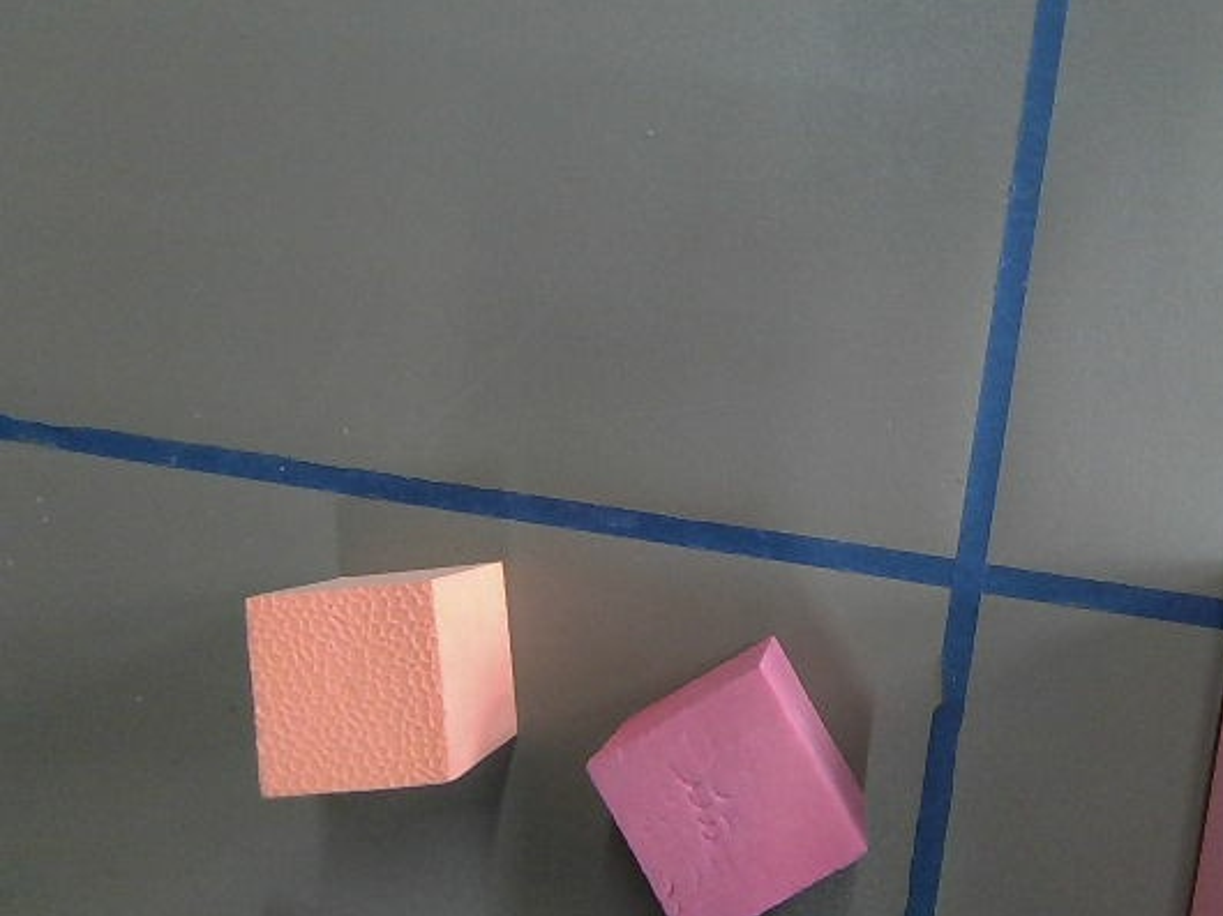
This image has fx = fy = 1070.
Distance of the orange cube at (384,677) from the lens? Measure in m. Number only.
0.317
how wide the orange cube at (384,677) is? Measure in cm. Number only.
8.2
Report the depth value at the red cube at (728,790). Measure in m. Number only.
0.308
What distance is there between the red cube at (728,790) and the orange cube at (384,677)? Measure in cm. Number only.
10.7
